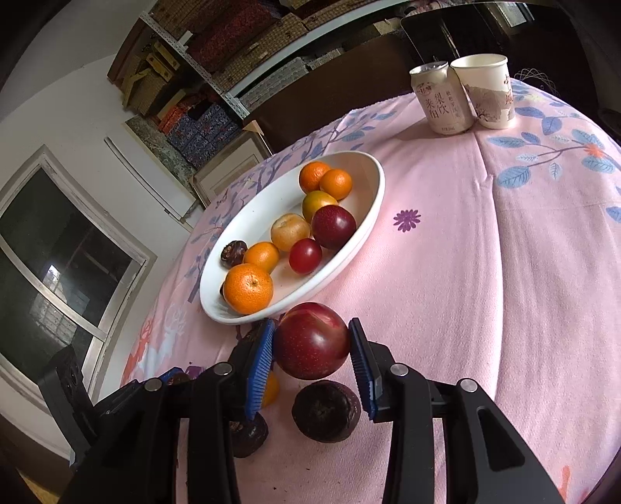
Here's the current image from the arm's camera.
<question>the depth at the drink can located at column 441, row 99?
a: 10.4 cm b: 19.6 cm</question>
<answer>b: 19.6 cm</answer>
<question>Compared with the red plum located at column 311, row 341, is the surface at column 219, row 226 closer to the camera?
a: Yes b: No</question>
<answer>b: No</answer>
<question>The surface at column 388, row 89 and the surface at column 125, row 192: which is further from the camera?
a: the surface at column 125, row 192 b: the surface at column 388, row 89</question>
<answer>a: the surface at column 125, row 192</answer>
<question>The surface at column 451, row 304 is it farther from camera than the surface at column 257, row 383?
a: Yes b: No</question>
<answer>a: Yes</answer>
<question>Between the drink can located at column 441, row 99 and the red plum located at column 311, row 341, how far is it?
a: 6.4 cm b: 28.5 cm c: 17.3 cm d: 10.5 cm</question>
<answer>b: 28.5 cm</answer>
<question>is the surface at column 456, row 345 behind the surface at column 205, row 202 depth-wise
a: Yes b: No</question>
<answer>b: No</answer>
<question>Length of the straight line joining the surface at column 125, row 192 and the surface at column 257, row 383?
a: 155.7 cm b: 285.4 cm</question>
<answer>a: 155.7 cm</answer>
